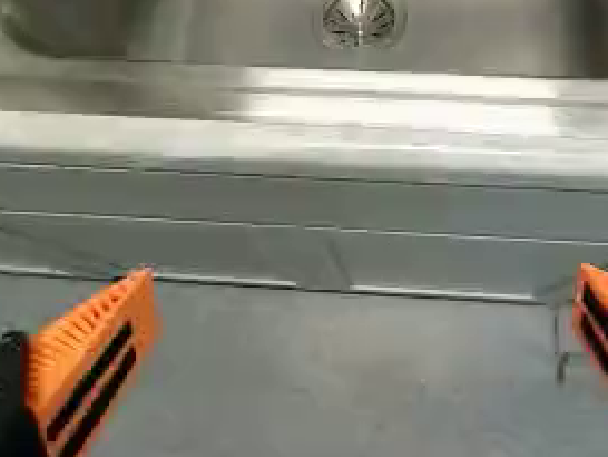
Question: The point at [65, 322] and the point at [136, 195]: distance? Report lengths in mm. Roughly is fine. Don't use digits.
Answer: three hundred thirty-three millimetres

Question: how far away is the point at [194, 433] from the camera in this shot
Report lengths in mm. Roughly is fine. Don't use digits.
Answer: one thousand one hundred eighty-four millimetres

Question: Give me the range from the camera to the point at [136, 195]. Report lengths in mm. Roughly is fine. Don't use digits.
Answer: four hundred seventy-five millimetres

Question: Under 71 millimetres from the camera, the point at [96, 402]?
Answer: no

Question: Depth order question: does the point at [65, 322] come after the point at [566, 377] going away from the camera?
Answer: no

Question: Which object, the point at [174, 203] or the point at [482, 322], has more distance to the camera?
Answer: the point at [482, 322]

